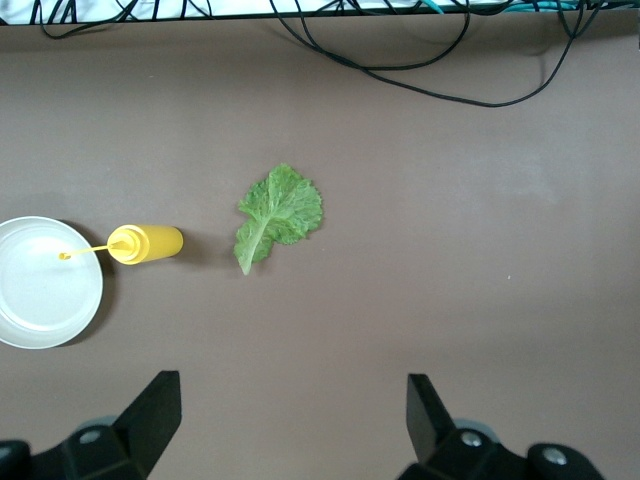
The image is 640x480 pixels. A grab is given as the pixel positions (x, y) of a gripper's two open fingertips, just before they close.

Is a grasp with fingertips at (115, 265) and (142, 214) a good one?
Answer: Yes

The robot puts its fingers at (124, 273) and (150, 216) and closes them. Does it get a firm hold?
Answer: Yes

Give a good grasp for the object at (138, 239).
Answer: [[134, 217], [138, 271]]

